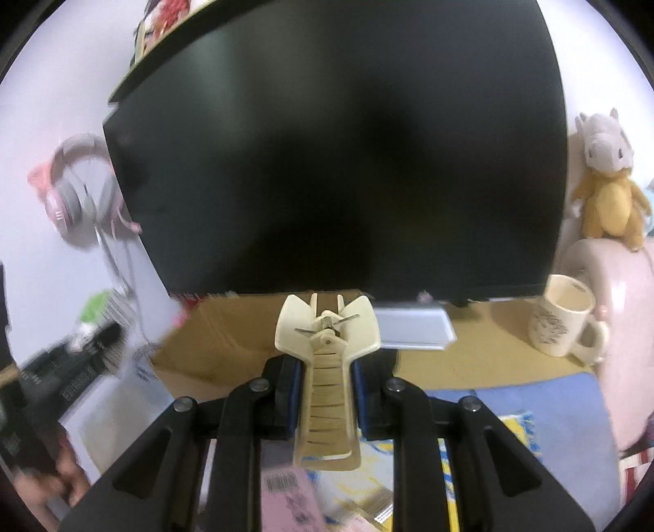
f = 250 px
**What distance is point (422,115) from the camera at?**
174 mm or so.

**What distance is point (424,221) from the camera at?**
228 mm or so.

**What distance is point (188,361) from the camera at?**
292 mm or so.

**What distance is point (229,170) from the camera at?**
248 mm or so.

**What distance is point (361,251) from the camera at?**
266 mm or so.

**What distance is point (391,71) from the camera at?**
157 mm or so.

